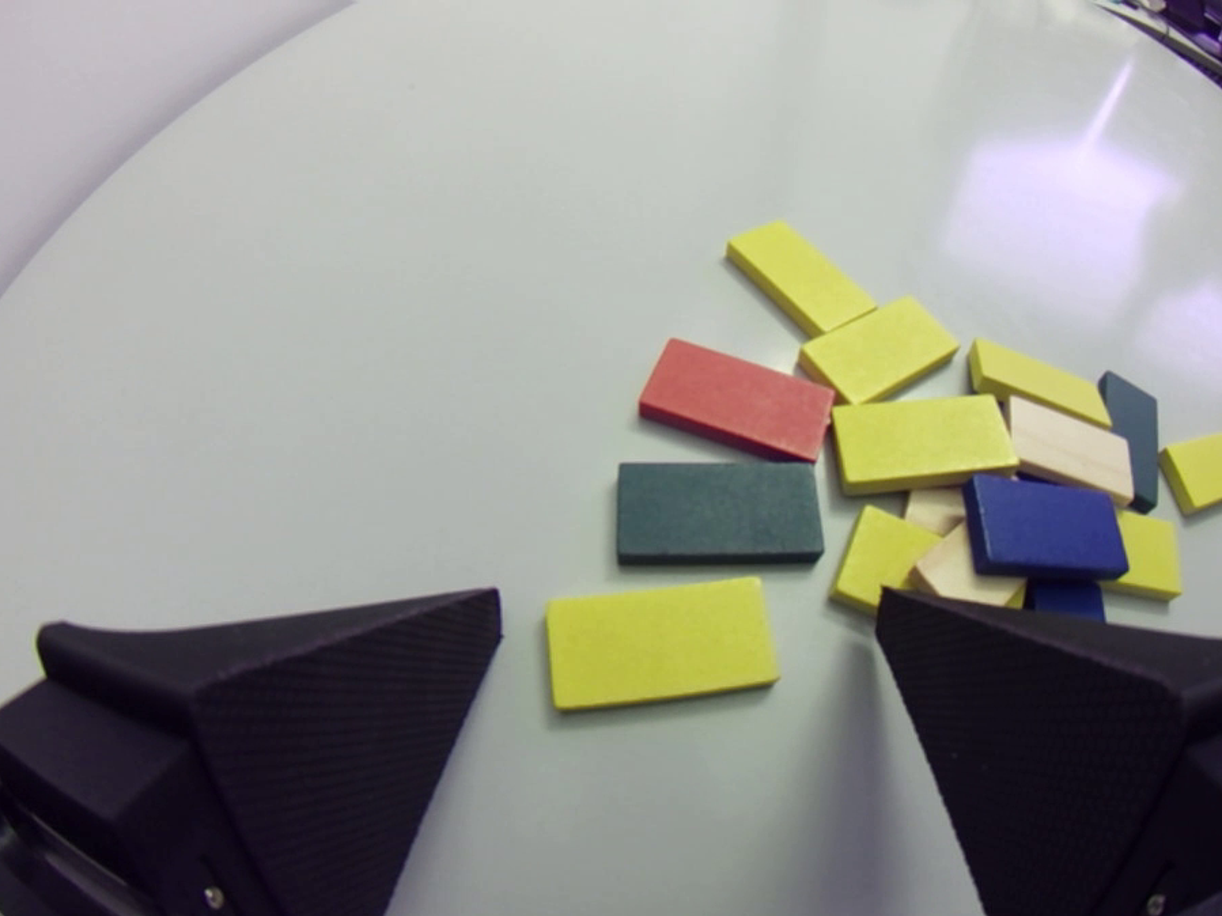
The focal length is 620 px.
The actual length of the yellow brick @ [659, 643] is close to 1.6 inches.
